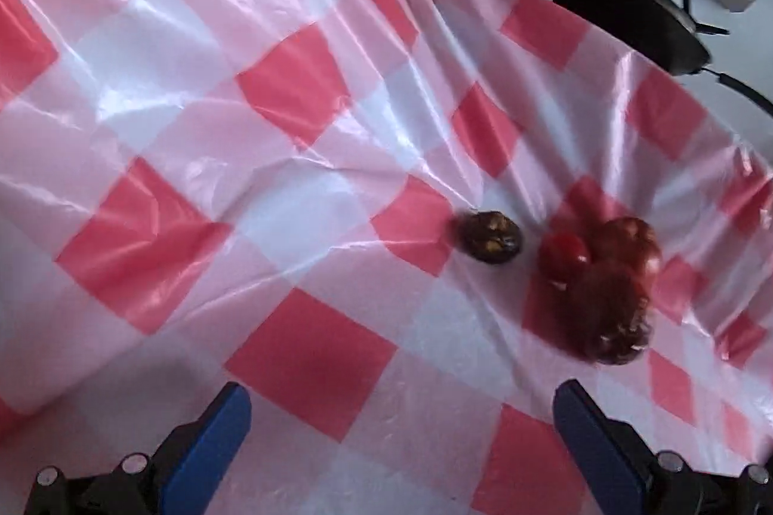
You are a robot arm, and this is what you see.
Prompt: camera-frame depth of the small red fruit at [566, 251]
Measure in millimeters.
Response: I'd say 235 millimeters.

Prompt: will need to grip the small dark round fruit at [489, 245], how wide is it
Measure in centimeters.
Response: Just about 4.4 centimeters.

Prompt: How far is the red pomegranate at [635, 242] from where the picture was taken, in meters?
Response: I'd say 0.222 meters.

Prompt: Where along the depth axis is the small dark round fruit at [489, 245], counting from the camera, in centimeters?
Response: It's roughly 22.8 centimeters from the lens.

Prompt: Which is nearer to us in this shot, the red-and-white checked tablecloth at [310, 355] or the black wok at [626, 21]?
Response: Should be the red-and-white checked tablecloth.

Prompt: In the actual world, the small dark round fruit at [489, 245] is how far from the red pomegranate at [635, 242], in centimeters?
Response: Just about 11.0 centimeters.

